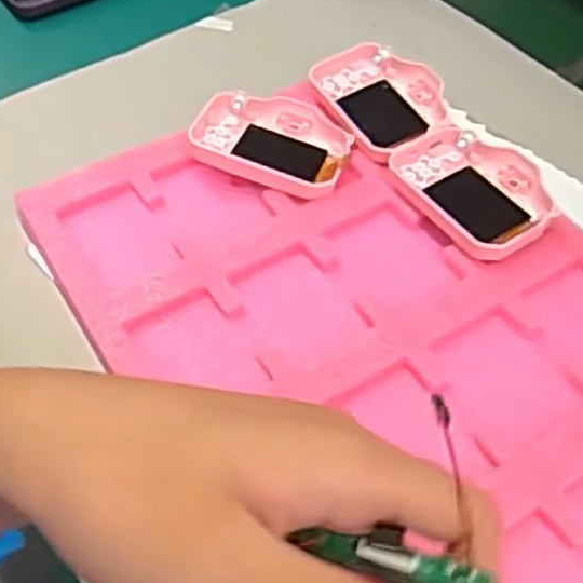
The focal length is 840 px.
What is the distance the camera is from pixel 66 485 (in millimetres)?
223

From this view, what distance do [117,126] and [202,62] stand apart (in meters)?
0.07

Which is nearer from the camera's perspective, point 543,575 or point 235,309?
point 543,575

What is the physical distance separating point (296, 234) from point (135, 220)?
0.279 ft

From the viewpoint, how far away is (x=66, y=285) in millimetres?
407

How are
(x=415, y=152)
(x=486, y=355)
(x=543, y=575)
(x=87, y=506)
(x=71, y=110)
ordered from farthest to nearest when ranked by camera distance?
(x=71, y=110) → (x=415, y=152) → (x=486, y=355) → (x=543, y=575) → (x=87, y=506)

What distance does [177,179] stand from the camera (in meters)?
0.45

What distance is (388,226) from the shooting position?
0.43 m

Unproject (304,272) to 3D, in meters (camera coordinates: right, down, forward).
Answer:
(0.007, -0.009, 0.411)

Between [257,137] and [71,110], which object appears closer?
[257,137]

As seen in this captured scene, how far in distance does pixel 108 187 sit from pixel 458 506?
0.28 metres

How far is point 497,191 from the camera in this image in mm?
432

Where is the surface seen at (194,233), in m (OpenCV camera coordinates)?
(-0.049, -0.030, 0.428)

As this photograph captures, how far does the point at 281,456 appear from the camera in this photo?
22.5 centimetres

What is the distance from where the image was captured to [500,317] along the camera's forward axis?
384 millimetres

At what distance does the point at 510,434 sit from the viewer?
1.130 feet

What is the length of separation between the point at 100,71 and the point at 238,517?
1.300 feet

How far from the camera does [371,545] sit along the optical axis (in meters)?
0.24

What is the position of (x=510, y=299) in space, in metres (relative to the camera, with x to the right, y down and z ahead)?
(0.102, 0.004, 0.388)

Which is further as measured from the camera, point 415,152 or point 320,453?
point 415,152

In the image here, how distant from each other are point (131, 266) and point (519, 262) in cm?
18.9

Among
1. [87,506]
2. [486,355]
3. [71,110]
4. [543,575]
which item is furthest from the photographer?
[71,110]

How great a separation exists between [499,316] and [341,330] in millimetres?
73
